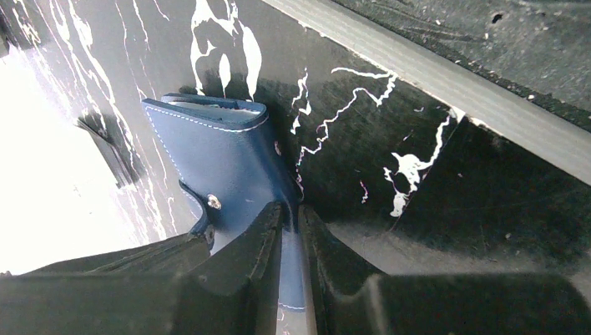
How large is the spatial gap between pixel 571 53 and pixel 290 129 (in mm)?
81

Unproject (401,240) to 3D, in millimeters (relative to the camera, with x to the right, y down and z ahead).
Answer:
(35, 24, 118)

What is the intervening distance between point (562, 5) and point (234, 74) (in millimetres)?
99

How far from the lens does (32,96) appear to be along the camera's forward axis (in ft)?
1.72

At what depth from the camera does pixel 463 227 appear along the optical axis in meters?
0.10

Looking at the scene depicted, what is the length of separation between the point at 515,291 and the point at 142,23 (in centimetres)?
17.7

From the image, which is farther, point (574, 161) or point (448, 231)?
point (448, 231)

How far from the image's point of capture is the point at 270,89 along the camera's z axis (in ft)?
0.41

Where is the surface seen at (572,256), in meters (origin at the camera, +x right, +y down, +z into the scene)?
(0.062, 0.020, 0.080)

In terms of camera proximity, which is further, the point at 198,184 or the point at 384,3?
the point at 198,184

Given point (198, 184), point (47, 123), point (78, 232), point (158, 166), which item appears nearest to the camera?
point (198, 184)

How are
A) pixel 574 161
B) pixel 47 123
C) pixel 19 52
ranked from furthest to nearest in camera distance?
pixel 47 123
pixel 19 52
pixel 574 161

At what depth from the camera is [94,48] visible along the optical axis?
0.734ft

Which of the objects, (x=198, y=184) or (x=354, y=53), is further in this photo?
(x=198, y=184)

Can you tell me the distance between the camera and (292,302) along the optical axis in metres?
0.17

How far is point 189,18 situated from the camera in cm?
13.6

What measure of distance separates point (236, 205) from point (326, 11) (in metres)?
0.09

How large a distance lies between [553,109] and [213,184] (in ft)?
0.42

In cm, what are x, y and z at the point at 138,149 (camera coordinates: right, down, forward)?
(-12.0, -1.4, 27.4)

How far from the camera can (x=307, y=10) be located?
0.10 m

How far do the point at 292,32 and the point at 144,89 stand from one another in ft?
0.43

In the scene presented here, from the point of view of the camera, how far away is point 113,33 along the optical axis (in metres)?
0.19

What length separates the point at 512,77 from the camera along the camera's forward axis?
0.08 metres
